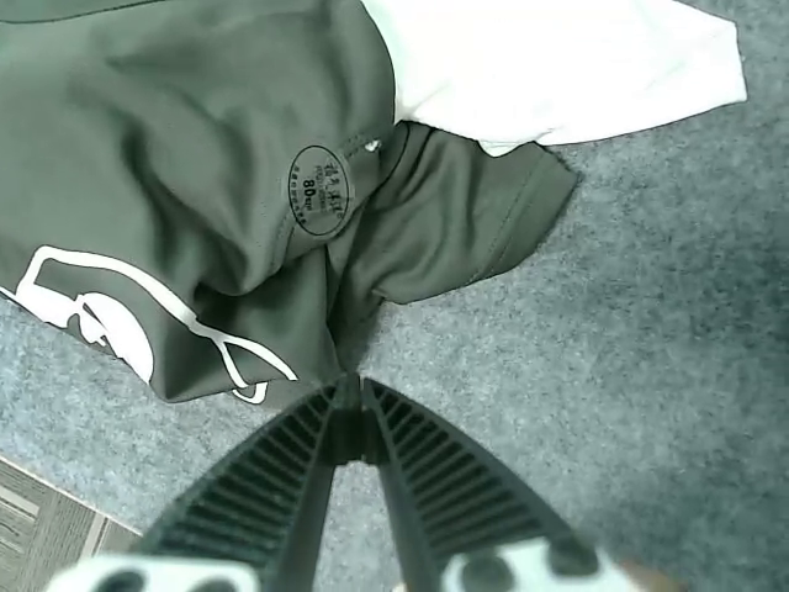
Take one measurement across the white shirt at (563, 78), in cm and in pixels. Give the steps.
Real span ≈ 13.8 cm
Edge pixels: (396, 78), (744, 78)
Span in pixels = 744 - 396 = 348 px
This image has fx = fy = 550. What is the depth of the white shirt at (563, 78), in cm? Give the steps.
Depth = focal length × real span / span in pixels = 550 × 13.8 / 348 = 21.8 cm
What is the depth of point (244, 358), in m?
0.205
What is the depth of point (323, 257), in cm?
21.9
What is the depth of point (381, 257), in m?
0.232
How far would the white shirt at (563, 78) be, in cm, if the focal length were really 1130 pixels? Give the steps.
Depth = focal length × real span / span in pixels = 1130 × 13.8 / 348 = 44.8 cm
